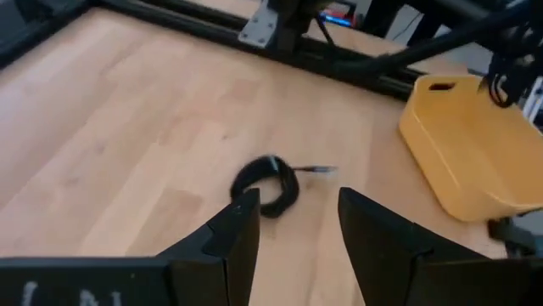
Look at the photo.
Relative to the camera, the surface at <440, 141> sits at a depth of 16.8 in.
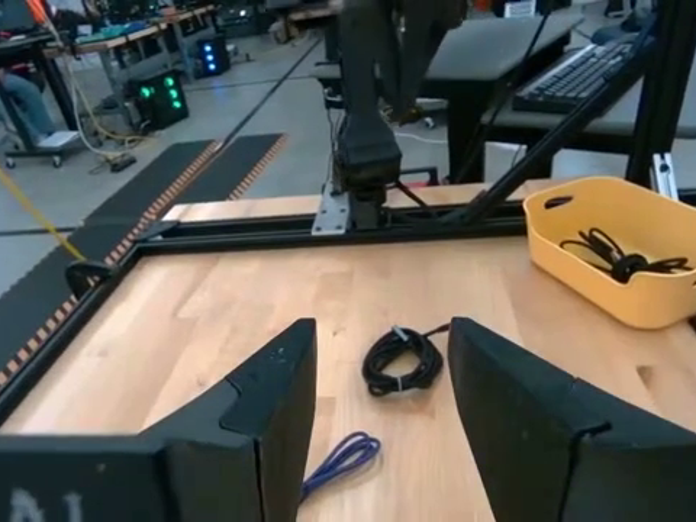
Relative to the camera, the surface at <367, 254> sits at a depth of 26.2 in.
